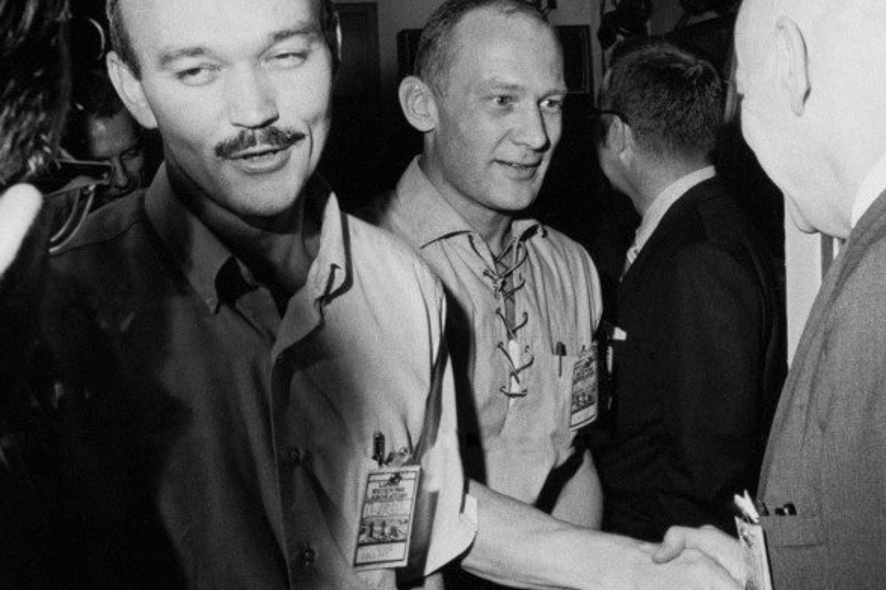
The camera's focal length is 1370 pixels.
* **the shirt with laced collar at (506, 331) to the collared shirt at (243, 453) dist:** 342 mm.
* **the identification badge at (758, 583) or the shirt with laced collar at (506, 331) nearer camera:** The identification badge.
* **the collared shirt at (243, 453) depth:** 987 mm.
